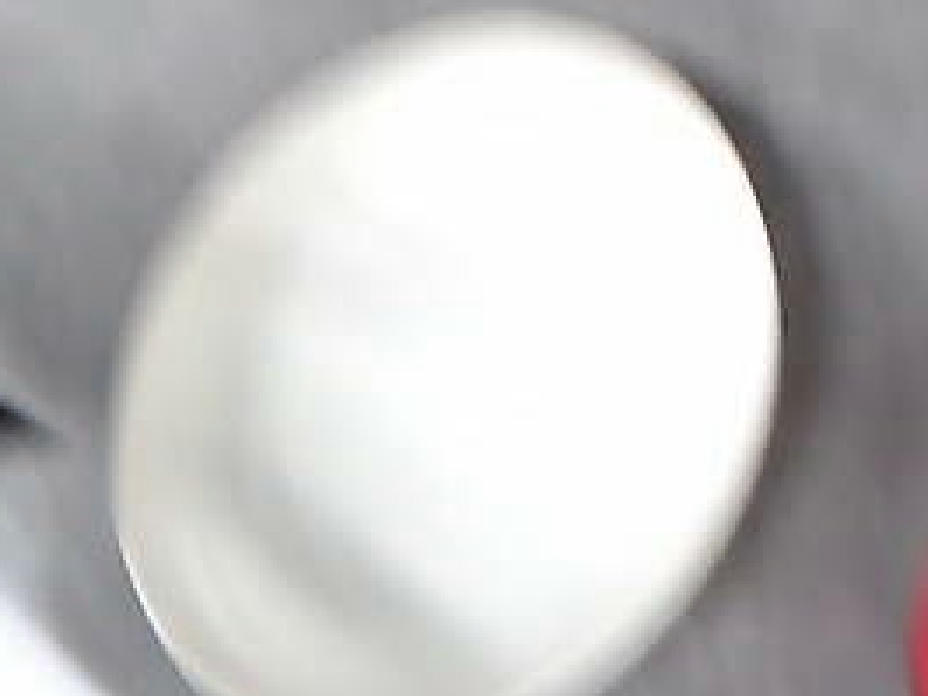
| true width of the white plate | 203 millimetres |
| the white plate z-depth | 441 millimetres |
